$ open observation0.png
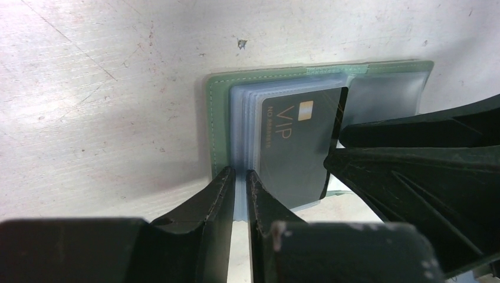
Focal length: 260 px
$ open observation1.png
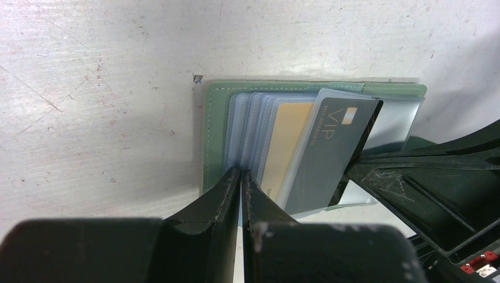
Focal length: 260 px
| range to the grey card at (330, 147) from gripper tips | 6cm |
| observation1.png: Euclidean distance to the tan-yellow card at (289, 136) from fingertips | 4cm |
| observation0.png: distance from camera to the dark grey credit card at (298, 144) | 15cm |
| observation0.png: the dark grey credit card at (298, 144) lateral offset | 3cm right |
